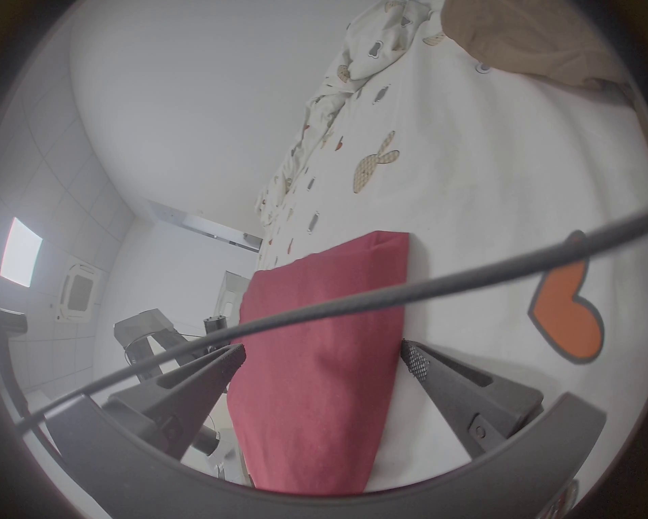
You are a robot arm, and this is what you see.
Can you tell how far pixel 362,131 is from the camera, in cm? Approximately 24.2 cm.
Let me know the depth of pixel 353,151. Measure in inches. Approximately 9.8 in.
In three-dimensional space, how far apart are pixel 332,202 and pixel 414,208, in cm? Approximately 16.4 cm.
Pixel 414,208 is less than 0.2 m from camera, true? Yes.
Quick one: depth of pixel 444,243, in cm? Approximately 7.7 cm.
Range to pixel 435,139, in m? Approximately 0.097 m.
